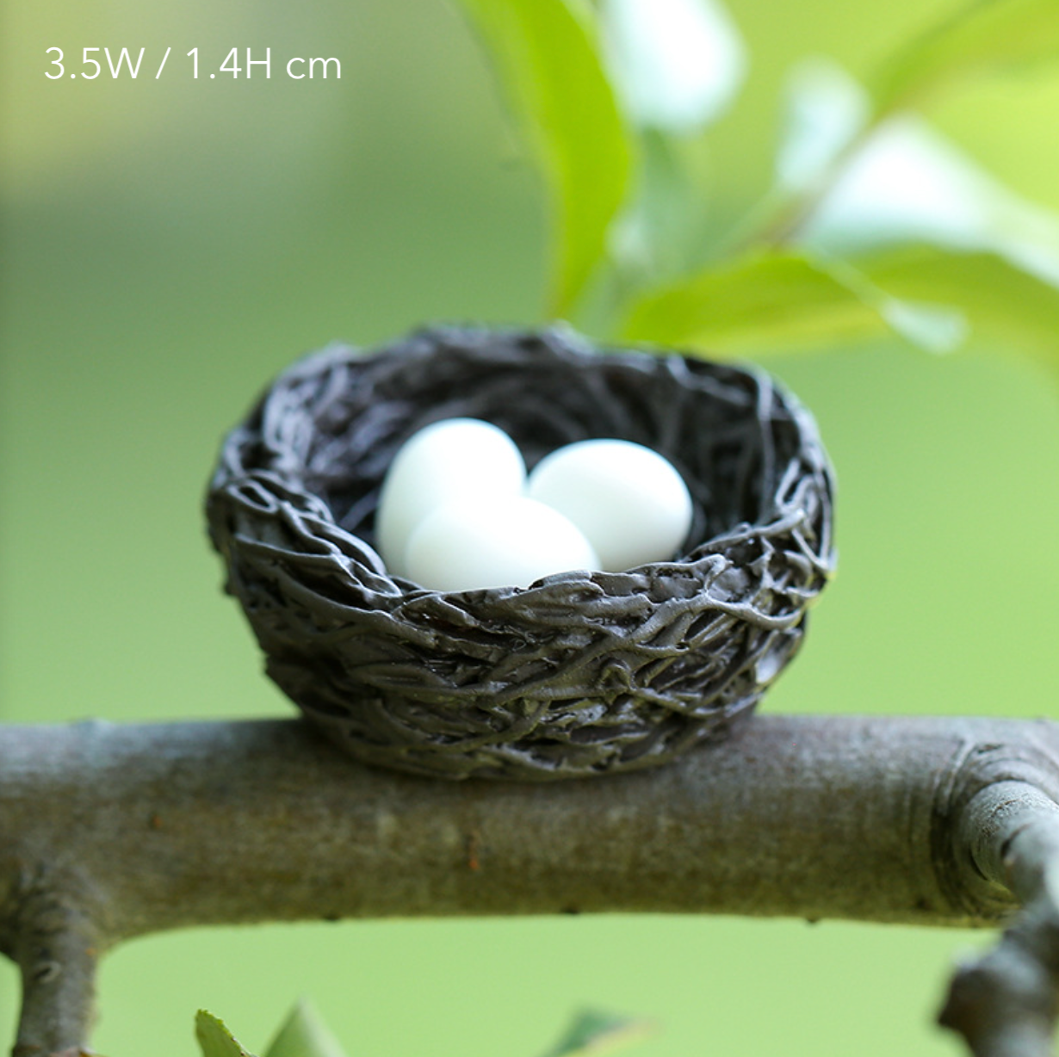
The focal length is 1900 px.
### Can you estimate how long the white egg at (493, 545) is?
1.0 cm

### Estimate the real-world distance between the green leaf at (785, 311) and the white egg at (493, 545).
2.9 cm

